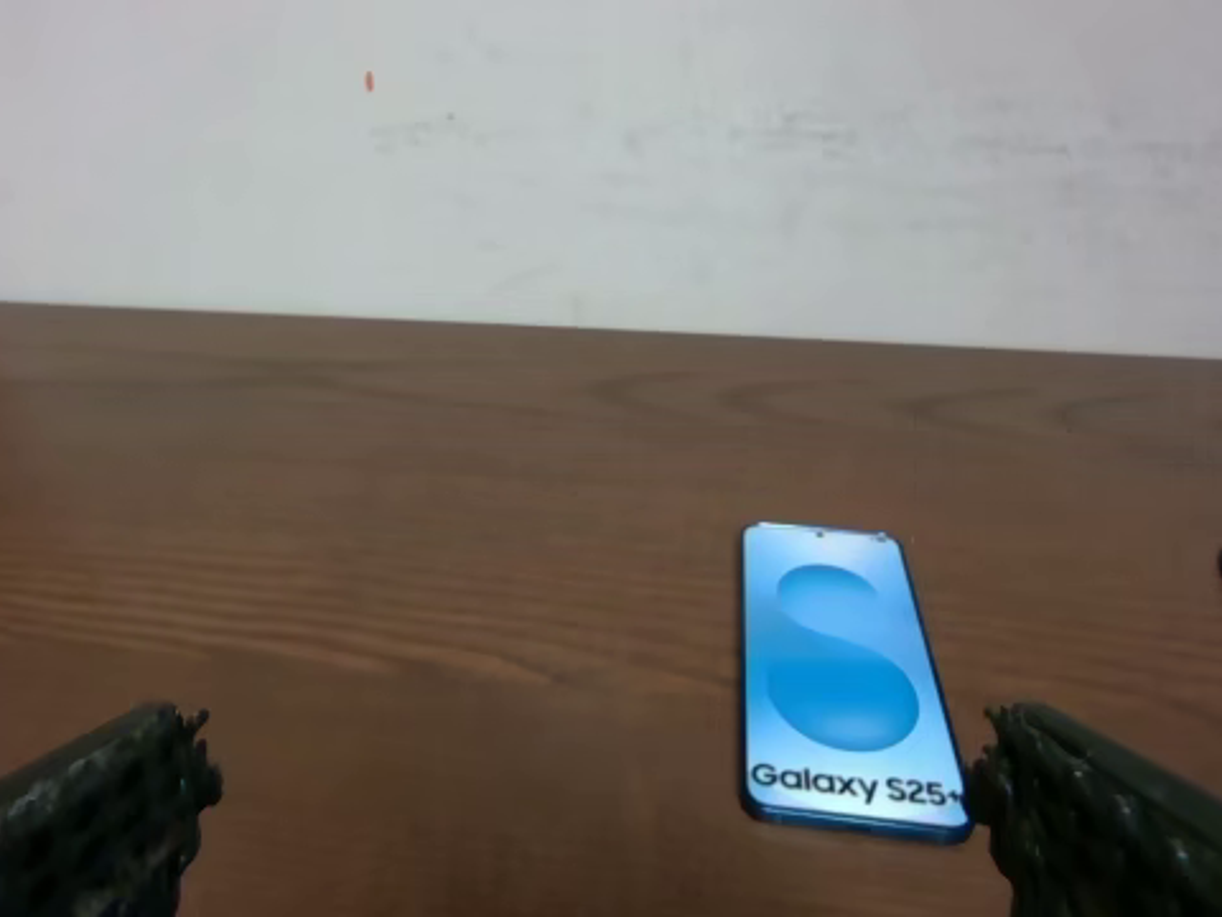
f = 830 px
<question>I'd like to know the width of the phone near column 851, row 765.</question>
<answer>73 millimeters.</answer>
